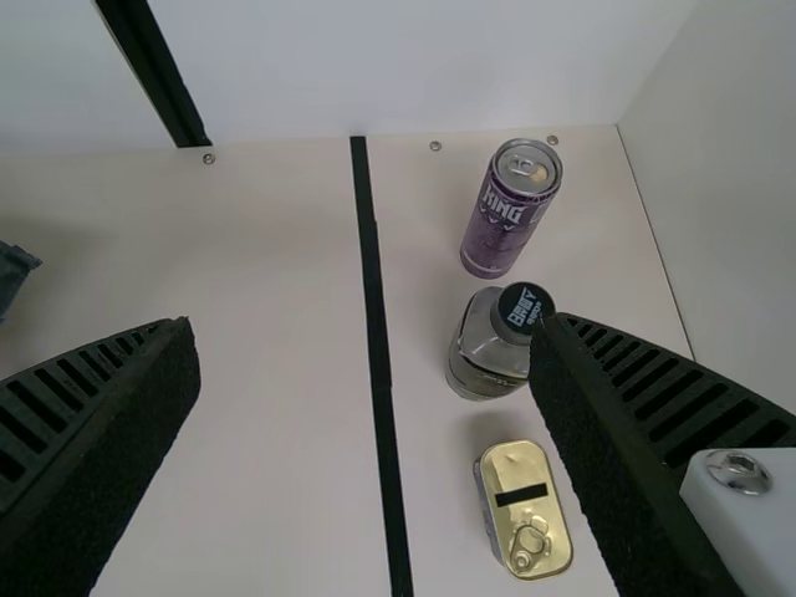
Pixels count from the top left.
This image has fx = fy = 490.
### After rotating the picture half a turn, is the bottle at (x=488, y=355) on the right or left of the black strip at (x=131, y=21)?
Left

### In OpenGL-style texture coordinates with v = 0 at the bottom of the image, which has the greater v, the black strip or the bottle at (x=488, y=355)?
The black strip

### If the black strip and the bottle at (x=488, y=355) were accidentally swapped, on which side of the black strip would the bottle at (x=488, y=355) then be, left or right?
Left

